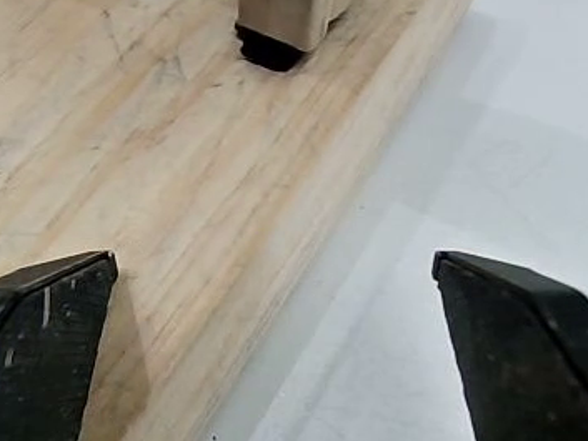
What's the depth to the surface at (x=44, y=80)? Roughly is fine.

About 13 centimeters.

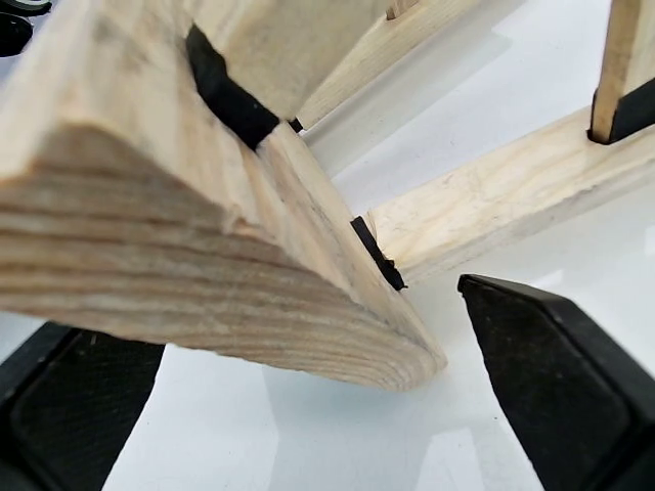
What's the depth to the surface at (x=246, y=284)? Roughly is fine.

About 5 centimeters.

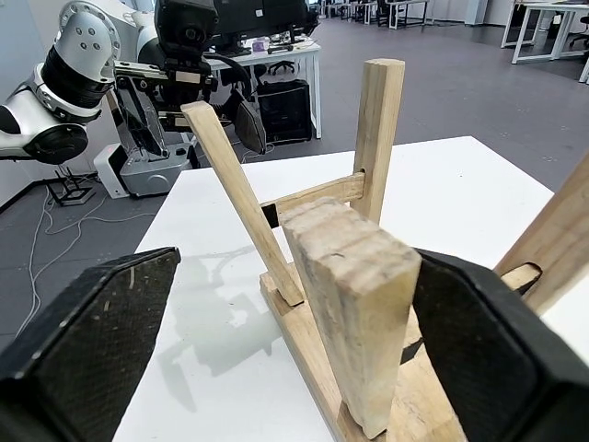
What's the depth to the surface at (x=502, y=163)? Roughly is fine.

About 53 centimeters.

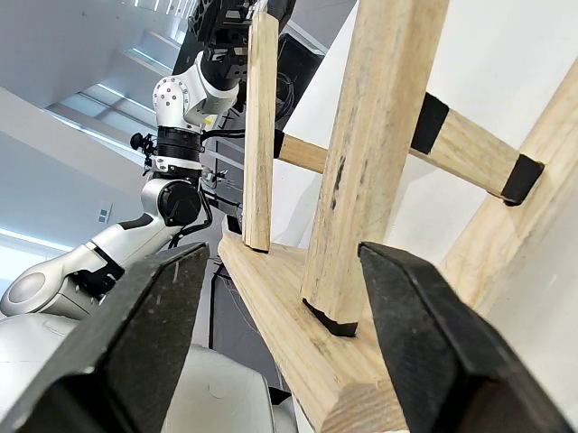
What's the depth to the surface at (x=88, y=266)? Roughly is fine.

About 32 centimeters.

